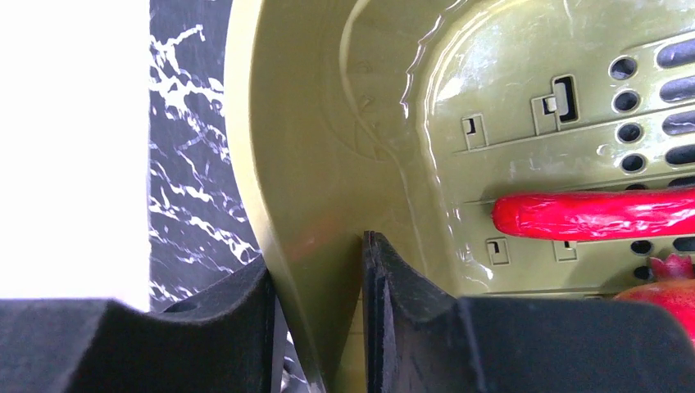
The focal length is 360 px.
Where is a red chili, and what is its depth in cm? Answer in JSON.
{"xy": [578, 216], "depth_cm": 17.2}
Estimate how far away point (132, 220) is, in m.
0.411
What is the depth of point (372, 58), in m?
0.164
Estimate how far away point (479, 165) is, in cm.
20.9
